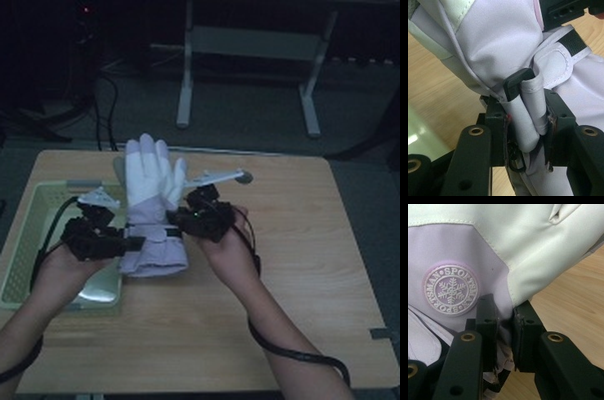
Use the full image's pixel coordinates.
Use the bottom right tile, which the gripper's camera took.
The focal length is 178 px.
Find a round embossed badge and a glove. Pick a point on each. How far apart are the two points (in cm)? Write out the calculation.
Round embossed badge: at (450, 290), depth ≈ 8.6 cm
Glove: at (482, 249), depth ≈ 8.1 cm
Offset across the image ≈ 2.4 cm
Depth offset = 8.6 − 8.1 = 0.5 cm
Distance = √(offset across the image² + depth offset²) = √(2.4² + 0.5²) = 2.5 cm
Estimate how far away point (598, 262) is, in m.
0.328
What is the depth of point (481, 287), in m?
0.091
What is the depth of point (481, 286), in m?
0.090
